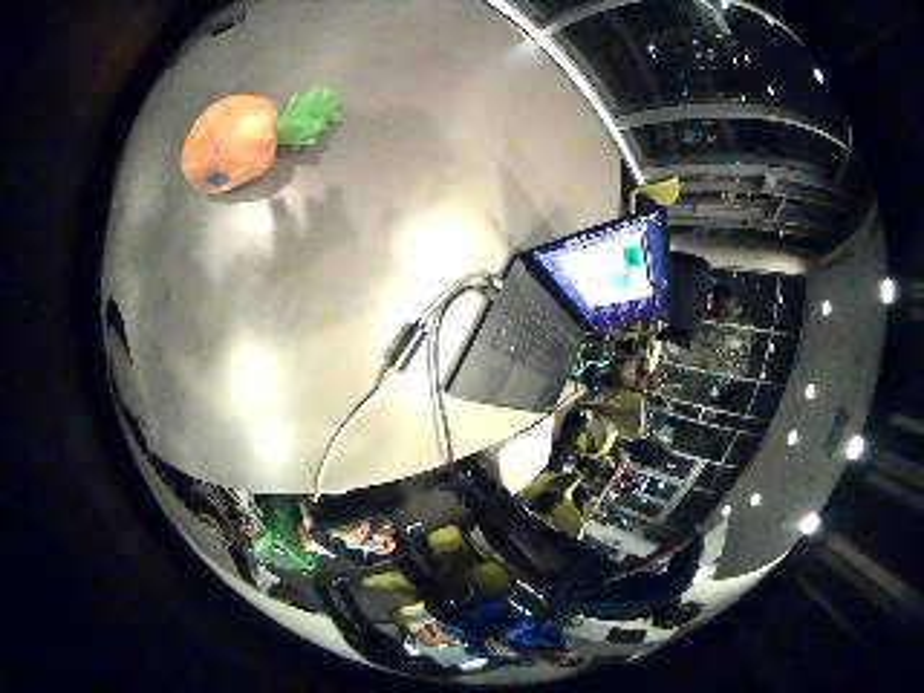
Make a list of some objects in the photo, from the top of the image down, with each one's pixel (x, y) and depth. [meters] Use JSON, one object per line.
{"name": "yellow chair", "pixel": [665, 192], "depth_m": 1.431}
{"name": "laptop", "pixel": [610, 275], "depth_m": 0.352}
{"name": "white cable", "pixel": [483, 278], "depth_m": 0.331}
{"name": "white cable", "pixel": [480, 281], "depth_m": 0.329}
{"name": "yellow chair", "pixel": [628, 408], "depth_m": 1.003}
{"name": "yellow chair", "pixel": [599, 434], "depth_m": 2.335}

